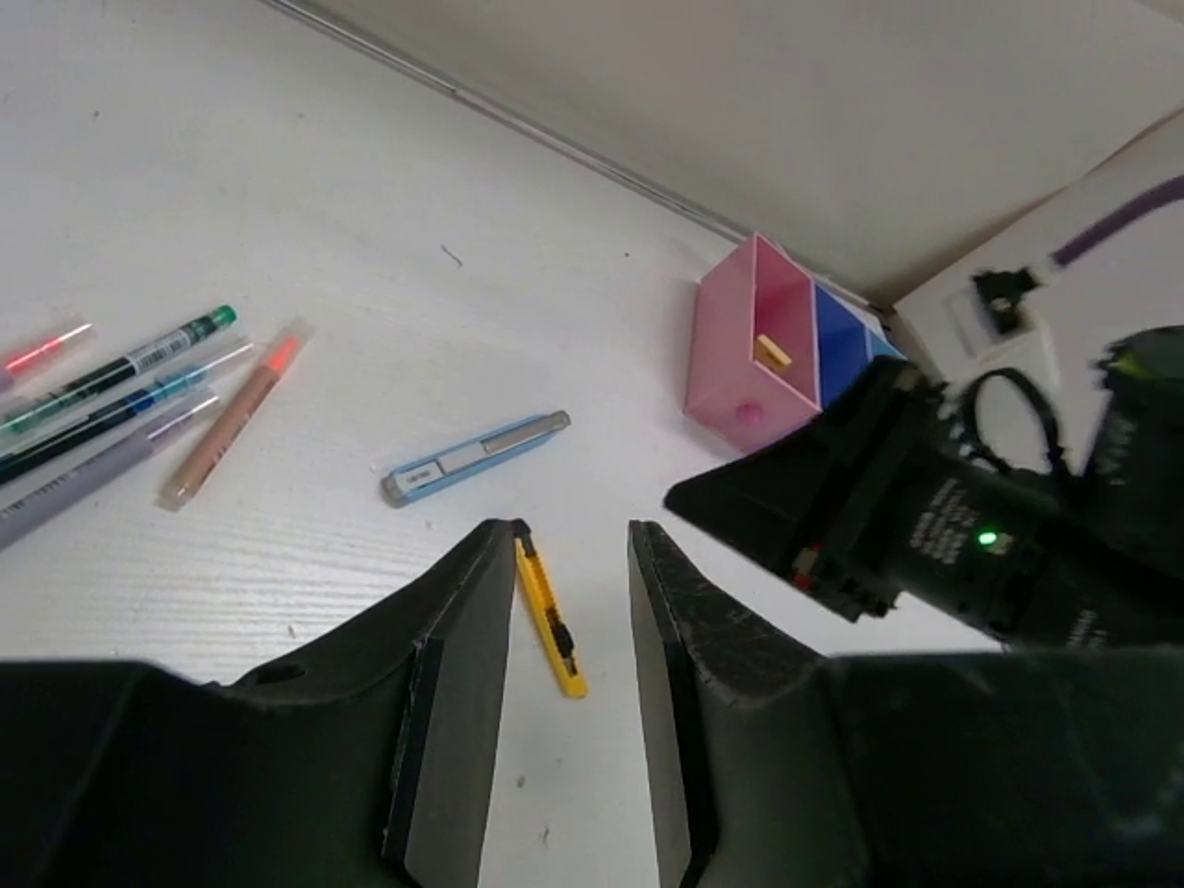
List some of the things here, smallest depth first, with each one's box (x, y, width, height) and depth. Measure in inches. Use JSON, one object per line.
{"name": "purple pen", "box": [0, 390, 218, 161], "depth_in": 11.0}
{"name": "green pen", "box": [0, 305, 237, 132], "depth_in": 11.2}
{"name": "orange marker", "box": [161, 320, 152, 191], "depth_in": 12.4}
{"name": "blue pen", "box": [383, 411, 189, 96], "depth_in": 14.7}
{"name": "yellow utility knife", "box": [512, 520, 76, 177], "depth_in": 15.4}
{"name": "pink box", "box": [684, 235, 136, 216], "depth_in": 25.8}

